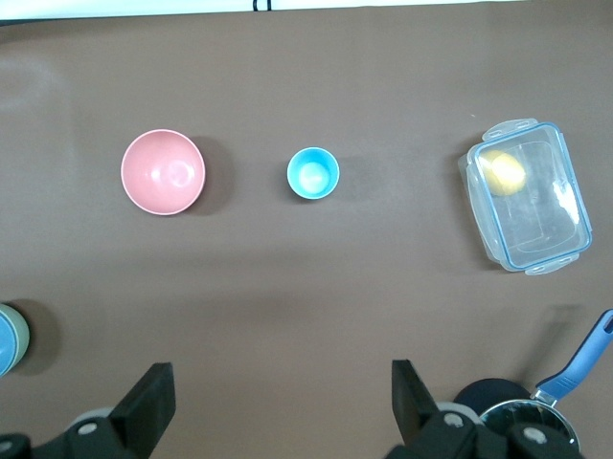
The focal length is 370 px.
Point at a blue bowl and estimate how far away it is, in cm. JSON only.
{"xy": [313, 172], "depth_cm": 62.6}
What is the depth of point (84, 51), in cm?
63.7
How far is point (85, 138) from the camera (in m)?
0.64
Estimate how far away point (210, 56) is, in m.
0.63
